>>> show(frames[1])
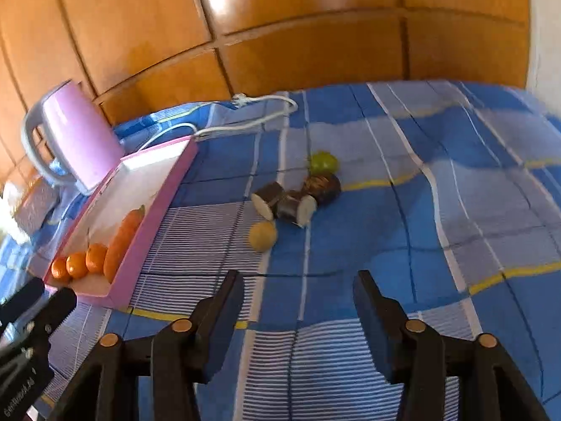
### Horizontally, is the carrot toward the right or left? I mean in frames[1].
left

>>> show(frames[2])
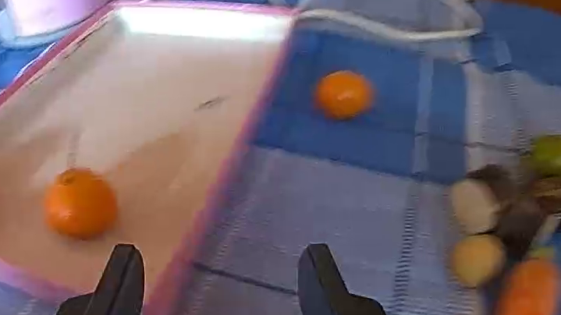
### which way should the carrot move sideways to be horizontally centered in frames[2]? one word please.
left

